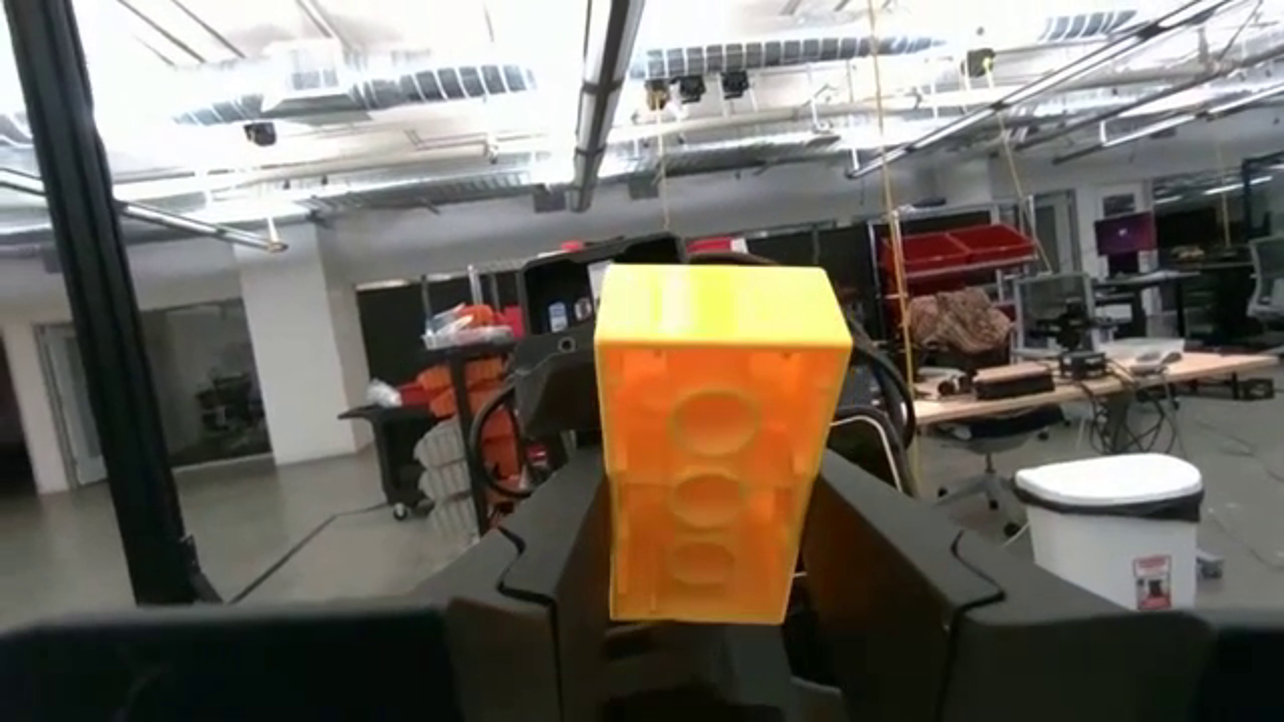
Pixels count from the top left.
<question>If the image were cropped to keep only x >= width / 2, would the white bin @ x=1112, y=504 be cut out?</question>
<answer>no</answer>
<question>Which of the image's two halves, right or left, should you print if you want the white bin @ x=1112, y=504 in the print?</question>
<answer>right</answer>
